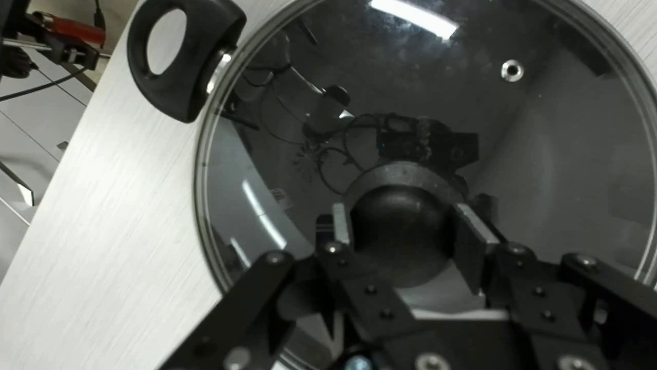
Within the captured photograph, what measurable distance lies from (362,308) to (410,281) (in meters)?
0.08

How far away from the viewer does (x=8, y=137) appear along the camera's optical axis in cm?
89.2

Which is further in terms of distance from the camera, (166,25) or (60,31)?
(60,31)

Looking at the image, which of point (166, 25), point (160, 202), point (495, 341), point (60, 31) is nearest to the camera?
point (495, 341)

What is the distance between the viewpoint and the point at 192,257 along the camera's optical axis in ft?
1.23

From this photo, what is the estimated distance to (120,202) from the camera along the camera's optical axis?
0.38 m

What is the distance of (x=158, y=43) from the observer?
1.108ft

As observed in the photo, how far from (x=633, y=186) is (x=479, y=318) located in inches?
6.01

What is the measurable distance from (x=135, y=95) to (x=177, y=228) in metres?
0.13

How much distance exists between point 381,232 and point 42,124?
43.21 inches

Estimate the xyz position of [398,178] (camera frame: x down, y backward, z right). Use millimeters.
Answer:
(-4, -166, 30)

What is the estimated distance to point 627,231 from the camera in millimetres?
197

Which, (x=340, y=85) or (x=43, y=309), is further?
(x=43, y=309)

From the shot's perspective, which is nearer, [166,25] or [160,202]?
[166,25]

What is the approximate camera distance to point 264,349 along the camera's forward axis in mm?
98

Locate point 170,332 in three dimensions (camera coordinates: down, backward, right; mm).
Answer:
(154, -397, -168)

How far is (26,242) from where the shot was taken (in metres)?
0.42

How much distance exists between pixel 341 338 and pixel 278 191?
5.38 inches

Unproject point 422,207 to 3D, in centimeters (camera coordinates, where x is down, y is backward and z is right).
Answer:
(0.9, -15.7, 3.8)

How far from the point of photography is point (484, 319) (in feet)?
0.32

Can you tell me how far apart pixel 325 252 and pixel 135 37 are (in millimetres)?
193

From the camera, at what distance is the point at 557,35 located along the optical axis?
0.18 m

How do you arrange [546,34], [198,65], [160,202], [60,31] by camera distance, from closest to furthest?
1. [546,34]
2. [198,65]
3. [160,202]
4. [60,31]
